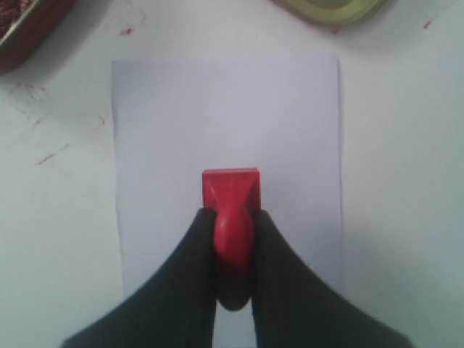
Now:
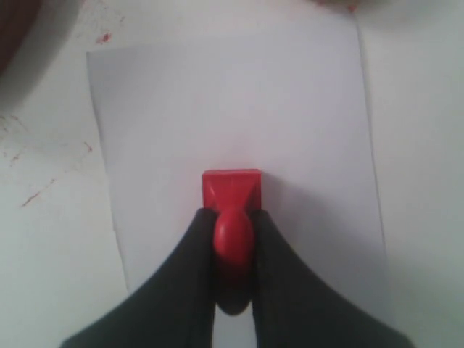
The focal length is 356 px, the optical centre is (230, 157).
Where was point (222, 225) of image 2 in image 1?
moved
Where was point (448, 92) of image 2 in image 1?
[391, 141]
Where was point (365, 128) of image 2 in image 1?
[328, 160]
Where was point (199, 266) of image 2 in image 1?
on the gripper
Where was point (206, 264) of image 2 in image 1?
on the gripper
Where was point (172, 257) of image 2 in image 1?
on the gripper
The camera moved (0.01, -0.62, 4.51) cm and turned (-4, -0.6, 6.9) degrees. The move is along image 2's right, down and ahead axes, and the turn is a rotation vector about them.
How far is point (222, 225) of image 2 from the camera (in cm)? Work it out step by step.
Same point in image 1: it moved, so can't triangulate
Depth by eye ≈ 10.0 cm
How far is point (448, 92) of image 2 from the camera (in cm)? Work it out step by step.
Same point in image 1: (391, 141)
Lens distortion: small
Corrected for the turn = (391, 141) rotated by (4, 0.6, -6.9) degrees = (392, 96)
Shift in x = 392 - 448 = -56 px
Pixels from centre = 392 - 230 = 162 px
Depth = (focal length * move right - pixels from centre * move ahead) / shift = (356 * 0.01 - 162 * 4.51) / (-56) = (3.56 - 730.62) / (-56) = -727.06 / (-56) = 13.0 cm
